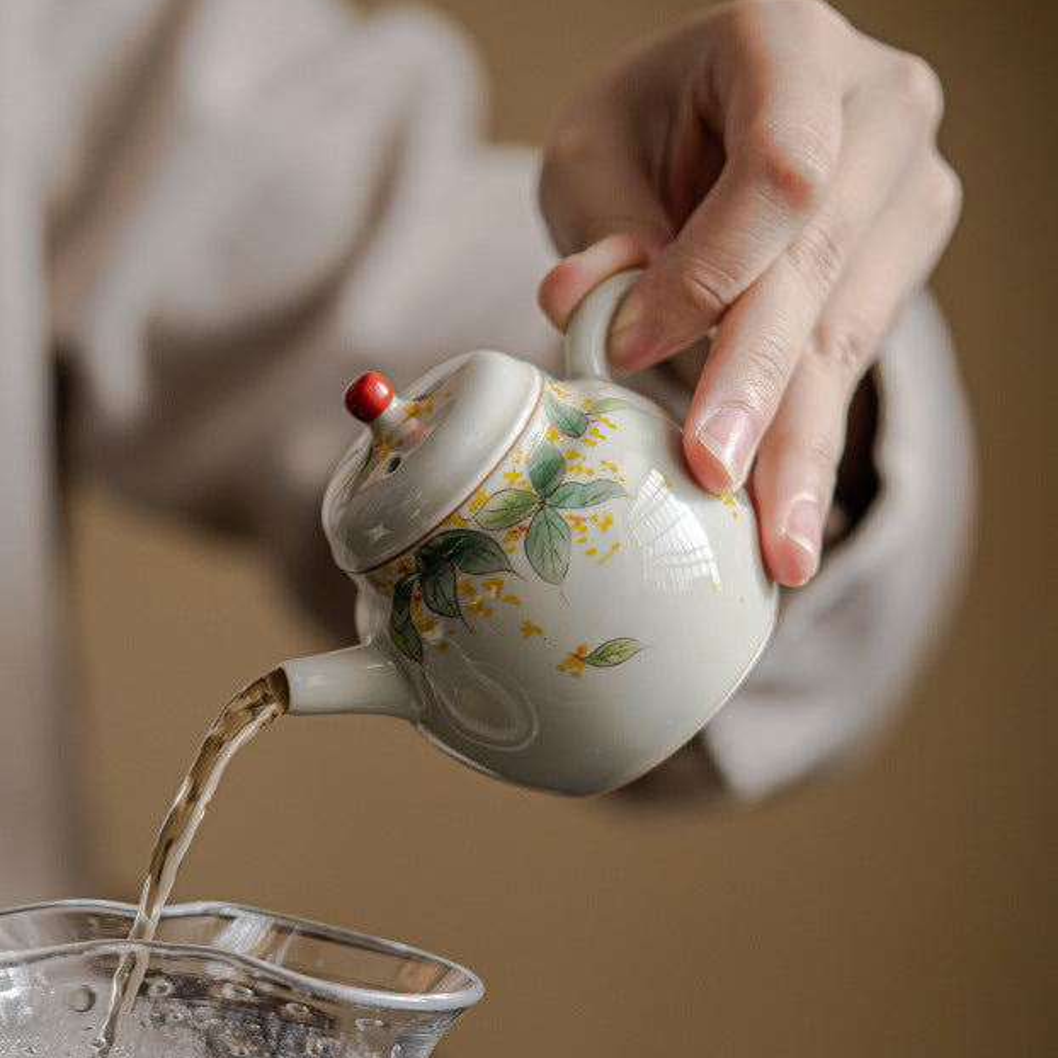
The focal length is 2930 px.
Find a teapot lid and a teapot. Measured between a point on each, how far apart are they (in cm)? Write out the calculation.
Teapot lid: at (422, 451), depth ≈ 55.0 cm
Teapot: at (536, 568), depth ≈ 54.9 cm
Difference in the image plane ≈ 3.1 cm
Depth difference = 55.0 − 54.9 = 0.1 cm
Distance = √(difference in the image plane² + depth difference²) = √(3.1² + 0.1²) = 3.1 cm
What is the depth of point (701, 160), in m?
0.681
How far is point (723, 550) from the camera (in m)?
0.567
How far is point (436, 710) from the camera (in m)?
0.574
